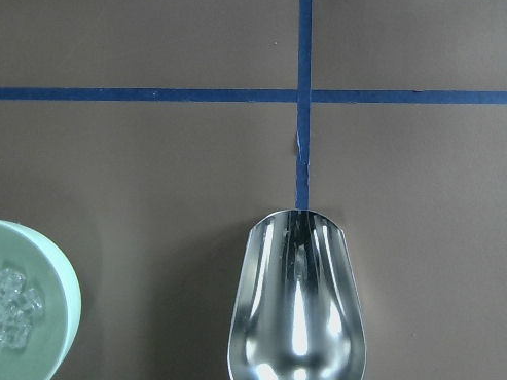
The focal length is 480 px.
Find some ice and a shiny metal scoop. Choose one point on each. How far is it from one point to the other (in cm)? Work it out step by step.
Ice: at (11, 307), depth ≈ 37.4 cm
Shiny metal scoop: at (296, 348), depth ≈ 34.4 cm
Gap in the image plane ≈ 22.7 cm
Depth gap = 37.4 - 34.4 = 3.0 cm
Total distance = √(gap in the image plane² + depth gap²) = √(22.7² + 3.0²) = 22.9 cm
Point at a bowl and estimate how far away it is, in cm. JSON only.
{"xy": [13, 374], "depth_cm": 36.4}
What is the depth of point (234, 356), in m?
0.340
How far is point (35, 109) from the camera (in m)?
0.382
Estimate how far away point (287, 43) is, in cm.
37.7
